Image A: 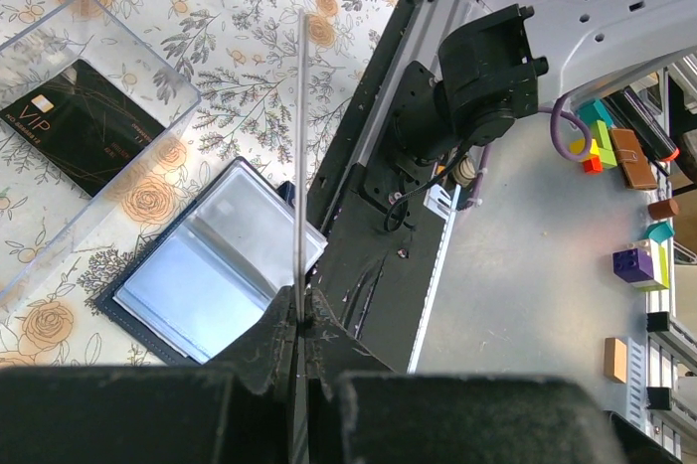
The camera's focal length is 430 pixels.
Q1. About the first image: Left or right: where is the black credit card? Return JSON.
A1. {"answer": "left"}

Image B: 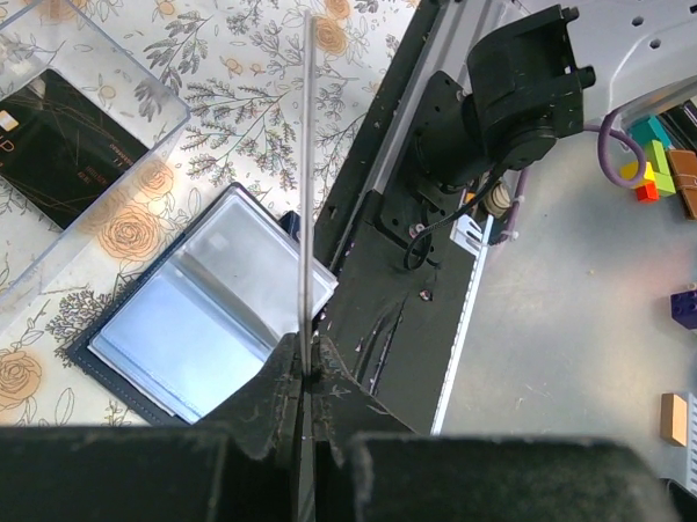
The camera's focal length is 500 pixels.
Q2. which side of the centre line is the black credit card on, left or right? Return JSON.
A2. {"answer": "left"}

